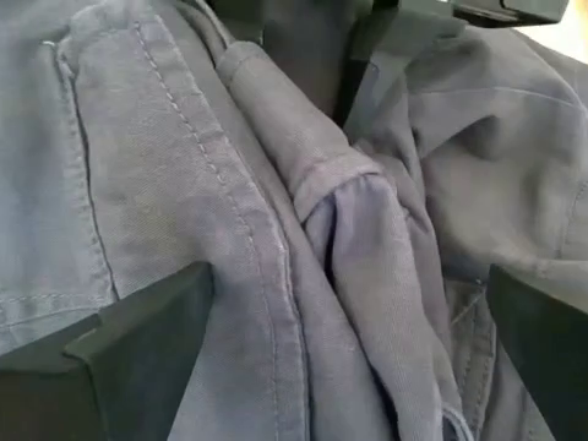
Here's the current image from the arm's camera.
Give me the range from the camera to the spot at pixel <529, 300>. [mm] 86
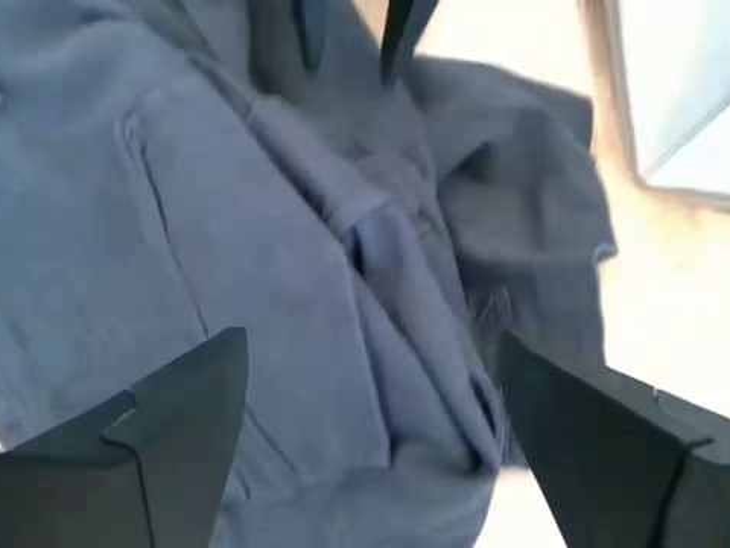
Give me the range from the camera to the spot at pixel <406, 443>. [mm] 175
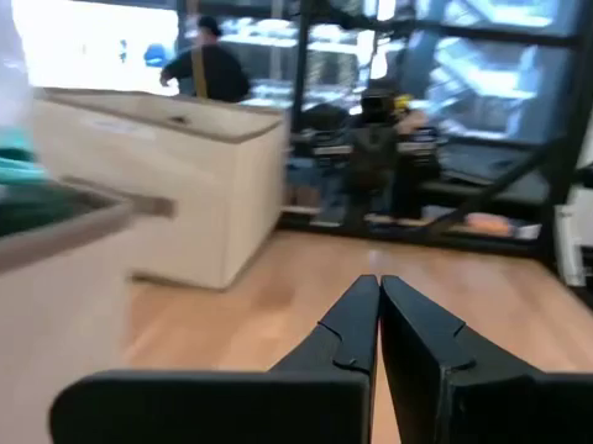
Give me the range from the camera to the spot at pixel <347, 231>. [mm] 810
